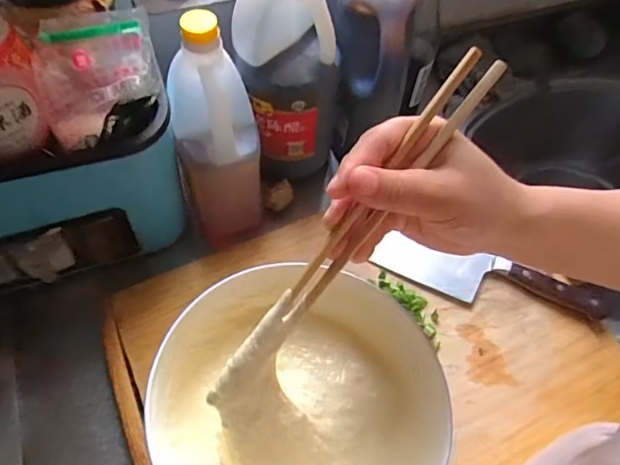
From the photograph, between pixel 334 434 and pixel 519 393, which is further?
pixel 519 393

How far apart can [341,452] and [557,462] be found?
0.214 meters

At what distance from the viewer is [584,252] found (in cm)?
30.3

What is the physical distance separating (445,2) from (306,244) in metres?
0.483

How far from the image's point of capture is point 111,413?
1.633 ft

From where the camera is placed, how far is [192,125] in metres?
0.500

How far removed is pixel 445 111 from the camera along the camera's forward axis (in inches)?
30.55

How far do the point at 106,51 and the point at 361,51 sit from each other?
31.2 centimetres

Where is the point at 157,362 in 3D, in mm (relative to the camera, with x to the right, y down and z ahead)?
(-89, 75, 288)

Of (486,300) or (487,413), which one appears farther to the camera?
(486,300)

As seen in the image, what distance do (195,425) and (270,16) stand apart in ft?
1.251

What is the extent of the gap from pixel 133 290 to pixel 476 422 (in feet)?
1.255

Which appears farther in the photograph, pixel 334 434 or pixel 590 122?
pixel 590 122

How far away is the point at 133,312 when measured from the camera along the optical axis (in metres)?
0.524

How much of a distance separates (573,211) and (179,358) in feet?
0.842

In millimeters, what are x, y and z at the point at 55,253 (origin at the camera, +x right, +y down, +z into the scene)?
(-266, 21, 518)

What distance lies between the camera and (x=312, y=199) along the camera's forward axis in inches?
27.24

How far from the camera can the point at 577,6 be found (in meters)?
0.862

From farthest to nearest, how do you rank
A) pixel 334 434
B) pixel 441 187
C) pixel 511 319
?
pixel 511 319
pixel 334 434
pixel 441 187

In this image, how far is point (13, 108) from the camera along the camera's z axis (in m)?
0.402

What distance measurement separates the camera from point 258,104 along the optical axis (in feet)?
1.831

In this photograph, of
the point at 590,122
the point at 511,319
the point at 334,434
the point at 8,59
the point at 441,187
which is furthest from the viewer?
the point at 590,122

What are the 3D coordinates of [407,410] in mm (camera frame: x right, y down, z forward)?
(64, 118, 328)
